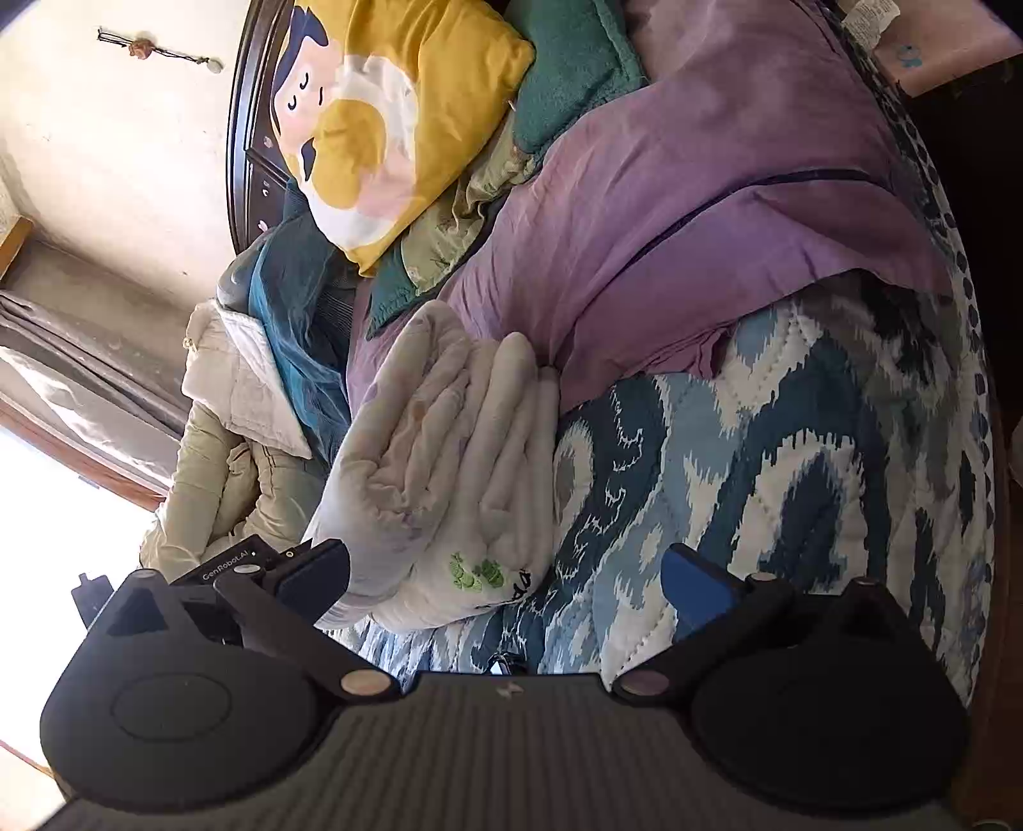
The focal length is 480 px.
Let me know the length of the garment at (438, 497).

~19.9 cm

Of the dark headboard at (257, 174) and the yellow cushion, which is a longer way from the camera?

The dark headboard

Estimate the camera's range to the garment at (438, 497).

~22.0 cm

